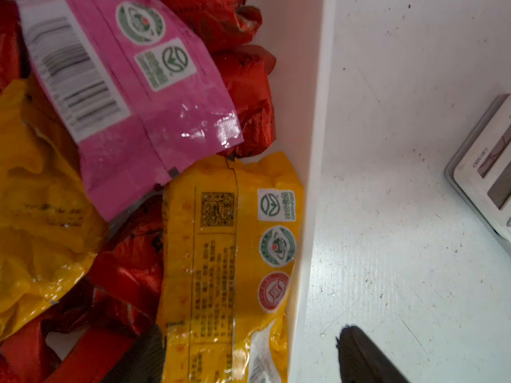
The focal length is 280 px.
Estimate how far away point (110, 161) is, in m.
0.083
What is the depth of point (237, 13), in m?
0.106
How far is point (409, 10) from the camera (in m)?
0.183
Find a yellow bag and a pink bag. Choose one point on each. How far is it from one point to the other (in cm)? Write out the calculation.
Yellow bag: pixel (234, 213), depth ≈ 10.3 cm
Pink bag: pixel (126, 70), depth ≈ 8.1 cm
Gap in the image plane ≈ 5.1 cm
Depth gap = 10.3 − 8.1 = 2.2 cm
Distance = √(gap in the image plane² + depth gap²) = √(5.1² + 2.2²) = 5.6 cm
